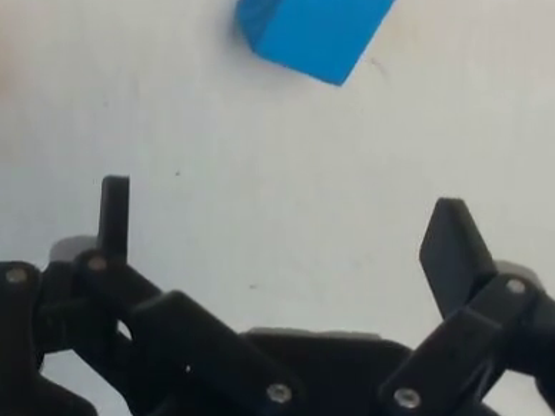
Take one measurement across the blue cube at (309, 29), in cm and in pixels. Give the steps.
Physical size ≈ 6.7 cm
Endpoints: (236, 29), (376, 29)
Apparent size = 376 - 236 = 140 px
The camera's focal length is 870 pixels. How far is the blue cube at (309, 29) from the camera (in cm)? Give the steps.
Distance = focal length · physical size / apparent size = 870 · 6.7 / 140 = 41.6 cm
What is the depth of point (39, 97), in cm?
45.9
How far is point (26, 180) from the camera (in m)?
0.492
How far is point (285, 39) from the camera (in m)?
0.400
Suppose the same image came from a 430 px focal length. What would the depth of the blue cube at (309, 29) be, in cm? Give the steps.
Distance = focal length · physical size / apparent size = 430 · 6.7 / 140 = 20.6 cm
